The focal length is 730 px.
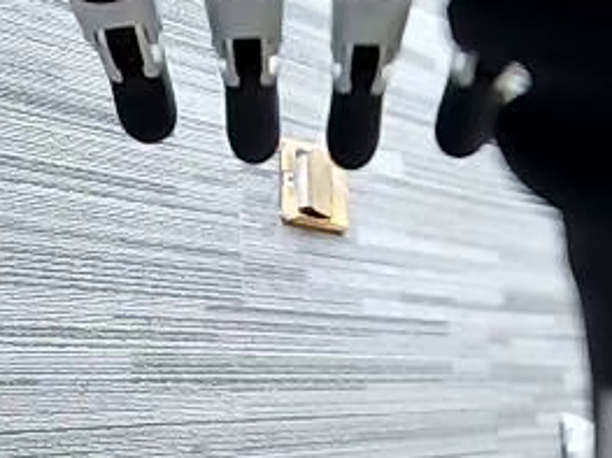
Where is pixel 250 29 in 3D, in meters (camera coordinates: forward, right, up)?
(0.158, -0.012, 0.042)

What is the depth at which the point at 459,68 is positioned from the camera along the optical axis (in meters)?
0.142

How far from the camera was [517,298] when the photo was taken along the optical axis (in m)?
1.120

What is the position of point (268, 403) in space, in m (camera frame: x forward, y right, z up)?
(0.806, -0.042, -0.197)

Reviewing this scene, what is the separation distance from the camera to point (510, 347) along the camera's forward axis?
1.090m

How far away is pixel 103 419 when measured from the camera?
69.2 cm

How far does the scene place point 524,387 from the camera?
3.594 feet

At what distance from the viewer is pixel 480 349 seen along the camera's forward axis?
1045 mm

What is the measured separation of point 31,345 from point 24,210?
122 mm

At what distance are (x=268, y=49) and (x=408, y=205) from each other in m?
0.843

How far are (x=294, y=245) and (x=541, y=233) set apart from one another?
52.3cm

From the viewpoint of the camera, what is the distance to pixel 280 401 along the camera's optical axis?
81.5 centimetres

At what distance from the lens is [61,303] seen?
68.7 cm

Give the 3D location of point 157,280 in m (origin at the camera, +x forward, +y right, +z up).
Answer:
(0.751, -0.152, -0.054)

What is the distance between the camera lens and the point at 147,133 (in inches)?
6.95

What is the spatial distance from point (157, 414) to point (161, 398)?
0.054ft
